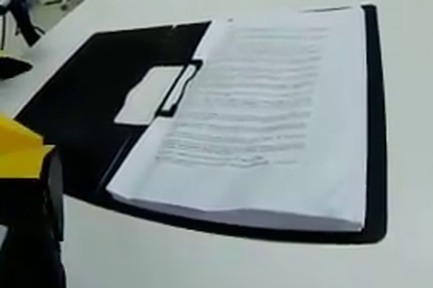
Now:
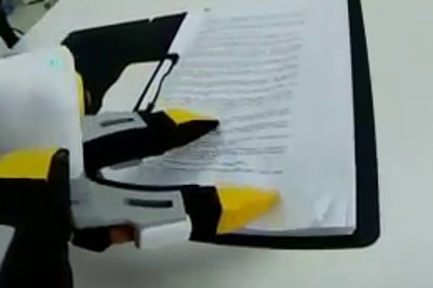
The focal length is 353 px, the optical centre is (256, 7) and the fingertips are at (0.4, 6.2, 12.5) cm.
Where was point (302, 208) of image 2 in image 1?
[314, 205]
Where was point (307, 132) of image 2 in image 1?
[322, 135]
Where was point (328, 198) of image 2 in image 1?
[339, 197]
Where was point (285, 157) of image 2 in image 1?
[301, 156]
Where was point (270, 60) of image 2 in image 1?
[290, 69]
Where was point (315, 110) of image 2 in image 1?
[331, 116]
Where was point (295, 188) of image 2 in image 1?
[308, 186]
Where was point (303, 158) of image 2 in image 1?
[318, 159]
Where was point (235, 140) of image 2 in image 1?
[255, 139]
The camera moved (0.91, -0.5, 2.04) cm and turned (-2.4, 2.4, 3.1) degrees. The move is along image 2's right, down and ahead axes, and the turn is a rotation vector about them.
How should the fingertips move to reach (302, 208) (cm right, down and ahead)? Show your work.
In image 1: (314, 205)
Lens distortion: significant, but it mostly cancels in the depth
Without the rotation = (314, 205) rotated by (2.4, -2.4, -3.1) degrees = (308, 182)
Parallax in y = 182 − 208 = -26 px
Pixels from centre = 182 − 7 = 175 px
Depth = (focal length × move down − pixels from centre × move ahead) ÷ parallax = (353 × (-0.5) − 175 × 2.04) ÷ (-26) = (-176.5 − 357) ÷ (-26) = -533.5 ÷ (-26) = 20.5 cm
Right of the camera ≈ 3.0 cm
Down from the camera ≈ 13.3 cm
From the fingertips = (right, down, depth) − fingertips = (3.0, 13.3, 20.5) − (0.4, 6.2, 12.5) = (2.6, 7.1, 8.0) cm
If I closed now, would that point be between the fingertips? no
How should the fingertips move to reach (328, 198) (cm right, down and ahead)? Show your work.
In image 1: (339, 197)
Lens distortion: significant, but it mostly cancels in the depth
Without the rotation = (339, 197) rotated by (2.4, -2.4, -3.1) degrees = (331, 173)
Parallax in y = 173 − 198 = -25 px
Pixels from centre = 173 − 7 = 166 px
Depth = (focal length × move down − pixels from centre × move ahead) ÷ parallax = (353 × (-0.5) − 166 × 2.04) ÷ (-25) = (-176.5 − 338.64) ÷ (-25) = -515.14 ÷ (-25) = 20.6 cm
Right of the camera ≈ 4.8 cm
Down from the camera ≈ 12.8 cm
From the fingertips = (right, down, depth) − fingertips = (4.8, 12.8, 20.6) − (0.4, 6.2, 12.5) = (4.4, 6.6, 8.1) cm
If I closed now, would that point be between the fingertips? no
